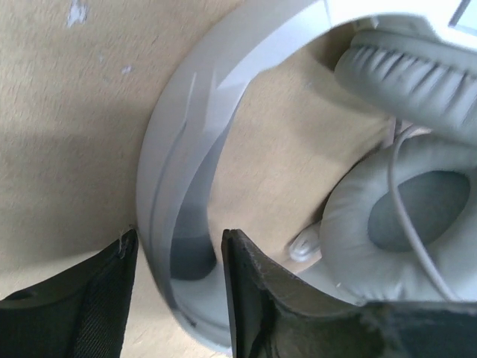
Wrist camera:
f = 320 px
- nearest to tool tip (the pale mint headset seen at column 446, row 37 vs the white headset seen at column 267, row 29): white headset
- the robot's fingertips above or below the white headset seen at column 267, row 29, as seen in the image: below
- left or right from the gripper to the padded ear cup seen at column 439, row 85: right
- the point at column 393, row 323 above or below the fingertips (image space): below
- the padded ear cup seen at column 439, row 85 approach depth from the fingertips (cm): 0.8
